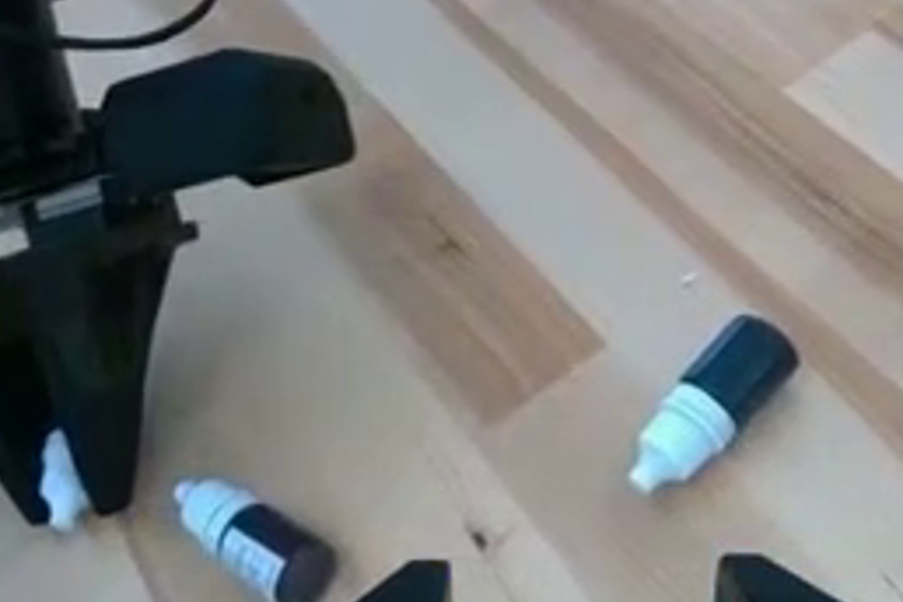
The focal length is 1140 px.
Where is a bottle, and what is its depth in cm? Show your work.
Pixel: (733, 383)
Edge pixels: (636, 489), (777, 329)
Apparent size = √((777 - 636)² + (489 - 329)²) = 213 px
Real size ≈ 5.0 cm
Distance = focal length · real size / apparent size = 1140 · 5.0 / 213 = 26.8 cm
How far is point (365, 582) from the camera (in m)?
0.28
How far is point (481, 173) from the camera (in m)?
0.34
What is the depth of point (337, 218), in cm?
34.2
